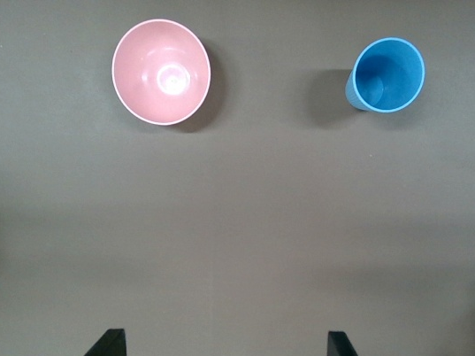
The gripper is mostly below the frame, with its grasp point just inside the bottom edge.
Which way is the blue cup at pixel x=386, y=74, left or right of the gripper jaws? Right.
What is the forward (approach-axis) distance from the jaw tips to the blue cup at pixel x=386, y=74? 33.3 cm.
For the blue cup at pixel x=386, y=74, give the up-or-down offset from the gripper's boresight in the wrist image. 21.5 cm up.
